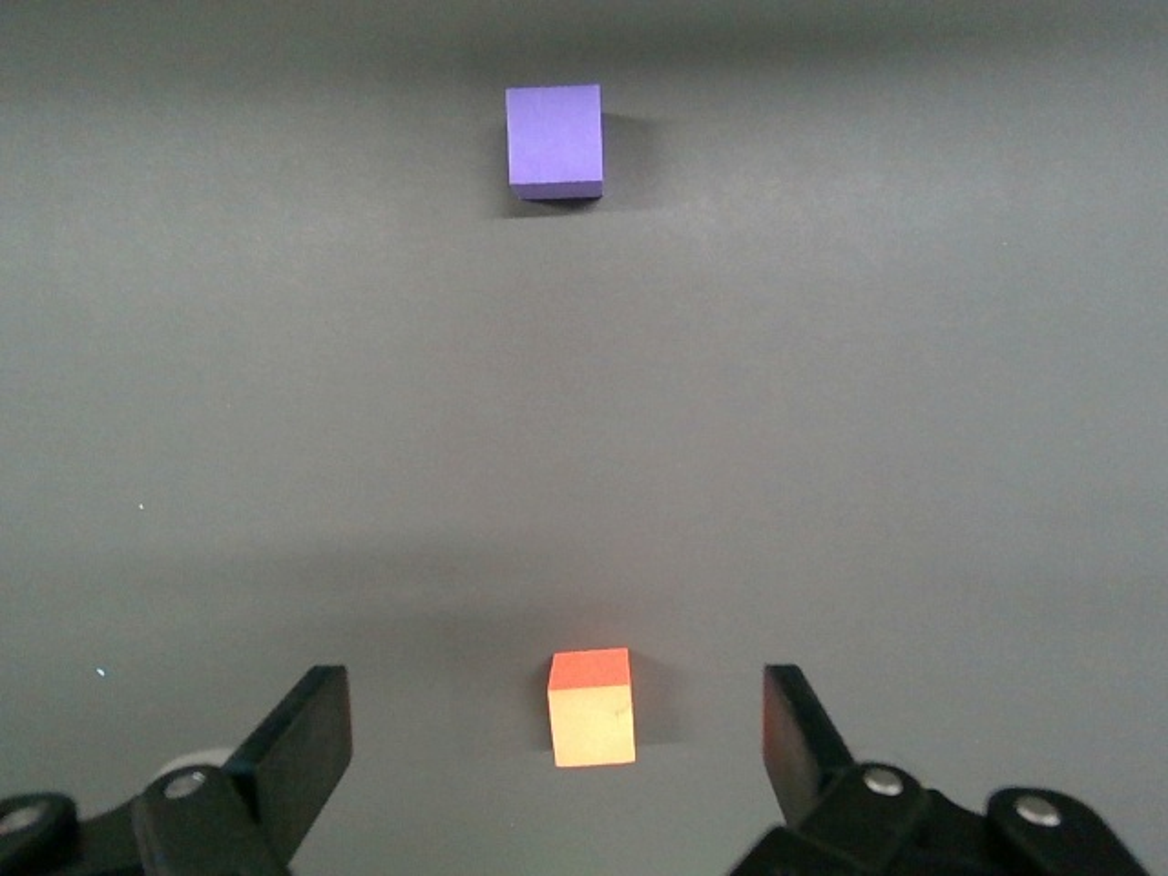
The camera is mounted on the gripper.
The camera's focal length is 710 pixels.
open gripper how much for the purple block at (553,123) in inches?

2.4

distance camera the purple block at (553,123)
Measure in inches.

18.2

